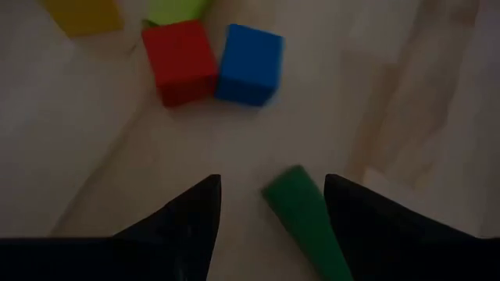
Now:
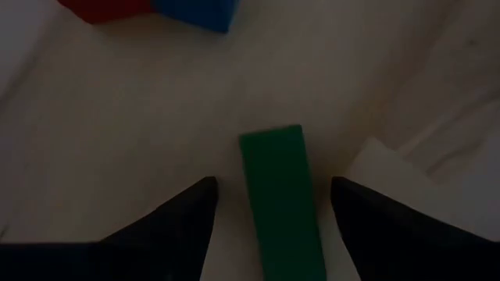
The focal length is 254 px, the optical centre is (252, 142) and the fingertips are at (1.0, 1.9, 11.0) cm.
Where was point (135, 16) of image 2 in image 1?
[198, 101]
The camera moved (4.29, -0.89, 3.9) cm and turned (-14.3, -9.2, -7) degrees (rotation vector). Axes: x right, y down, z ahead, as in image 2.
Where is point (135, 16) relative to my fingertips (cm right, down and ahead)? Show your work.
Match in image 1: (198, 101)
Lens distortion: small
Without the rotation = (198, 101) rotated by (14.3, 9.2, 7) degrees = (247, 29)
Disparity in x = 247 − 135 = 112 px
Pixels from centre = 247 − 252 = -5 px
Depth = (focal length × move right − pixels from centre × move ahead) ÷ disparity = (254 × 4.29 − (-5) × 3.9) ÷ 112 = (1089.66 − (-19.5)) ÷ 112 = 1109.16 ÷ 112 = 9.9 cm
Right of the camera = (x − centre x) × depth ÷ focal length = (135 − 252) × 9.9 ÷ 254 = -4.6 cm
Down from the camera = (y − centre y) × depth ÷ focal length = (16 − 142) × 9.9 ÷ 254 = -4.9 cm
Offset = (right, down, depth) − fingertips = (-4.6, -4.9, 9.9) − (1.0, 1.9, 11.0) = (-5.6, -6.8, -1.1) cm
Would the fingertips close on that exact spot? no
